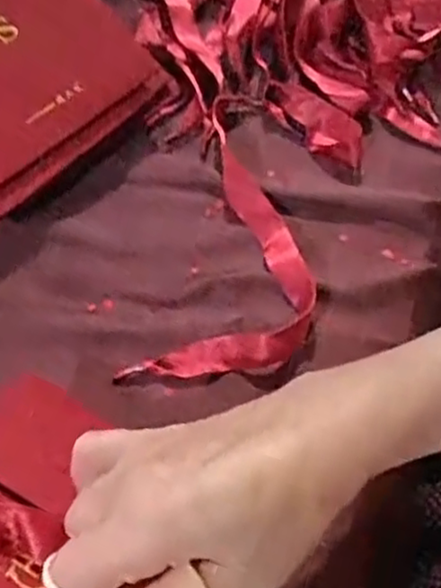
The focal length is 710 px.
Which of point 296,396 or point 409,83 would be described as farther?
point 409,83

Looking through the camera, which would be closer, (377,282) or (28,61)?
(377,282)

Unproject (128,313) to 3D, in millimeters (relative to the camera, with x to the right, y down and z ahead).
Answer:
(-53, 11, 420)

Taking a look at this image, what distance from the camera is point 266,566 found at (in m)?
0.25

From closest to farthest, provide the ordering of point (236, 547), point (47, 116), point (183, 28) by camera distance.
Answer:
point (236, 547) → point (47, 116) → point (183, 28)

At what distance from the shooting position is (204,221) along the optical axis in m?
0.44

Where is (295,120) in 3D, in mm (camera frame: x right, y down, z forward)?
(51, -116, 468)

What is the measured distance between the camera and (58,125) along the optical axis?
45.8 cm

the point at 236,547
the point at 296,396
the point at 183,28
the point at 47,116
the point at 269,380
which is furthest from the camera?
the point at 183,28

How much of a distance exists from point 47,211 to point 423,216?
0.24 metres

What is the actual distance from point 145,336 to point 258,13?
0.25 m

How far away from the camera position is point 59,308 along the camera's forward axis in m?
0.42

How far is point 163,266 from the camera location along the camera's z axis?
1.423 feet

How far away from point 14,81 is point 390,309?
0.921 ft

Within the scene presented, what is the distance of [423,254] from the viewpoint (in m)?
0.41

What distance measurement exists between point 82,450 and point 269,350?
12.9 cm

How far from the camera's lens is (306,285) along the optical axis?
1.345ft

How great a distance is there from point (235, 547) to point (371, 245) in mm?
224

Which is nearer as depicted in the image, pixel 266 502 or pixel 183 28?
pixel 266 502

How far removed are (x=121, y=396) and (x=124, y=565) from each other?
15.0 centimetres

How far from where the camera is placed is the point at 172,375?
0.39 metres

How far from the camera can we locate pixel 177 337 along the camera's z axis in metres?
0.41

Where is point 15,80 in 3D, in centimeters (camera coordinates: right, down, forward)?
(-13.2, -13.8, 46.3)
